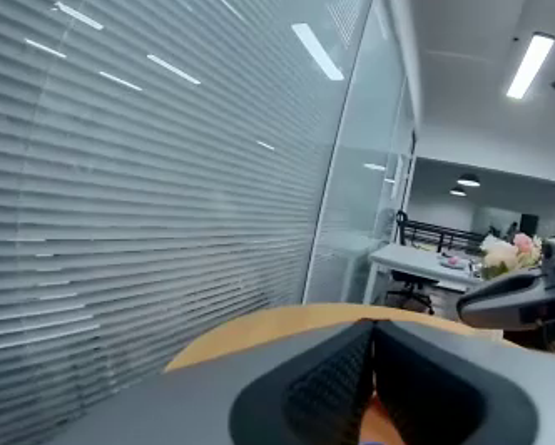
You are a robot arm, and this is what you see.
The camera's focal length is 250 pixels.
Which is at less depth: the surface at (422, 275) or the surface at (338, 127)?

the surface at (338, 127)

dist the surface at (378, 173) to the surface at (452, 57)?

8.9ft

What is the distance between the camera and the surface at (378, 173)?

5.8ft

